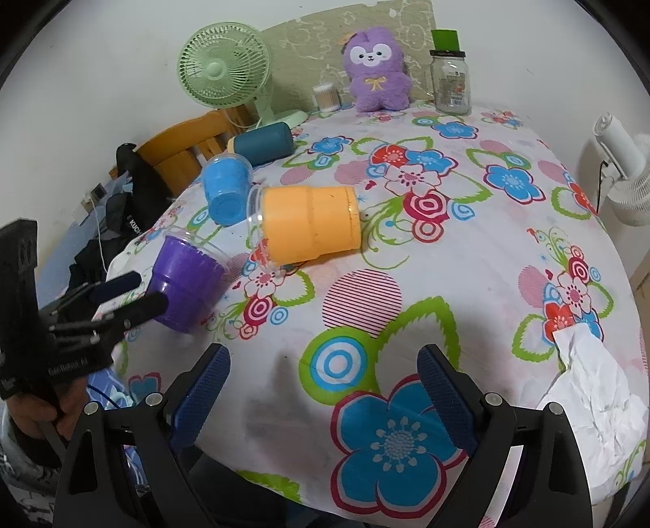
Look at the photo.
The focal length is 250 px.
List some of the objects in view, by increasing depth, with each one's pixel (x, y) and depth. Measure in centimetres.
orange plastic cup: [297, 223]; 17.6 cm
blue plastic cup: [226, 178]; 27.4 cm
dark teal cylinder: [265, 144]; 37.1 cm
cotton swab container: [326, 96]; 50.3 cm
wooden chair: [170, 152]; 75.4 cm
black bag: [150, 197]; 81.6 cm

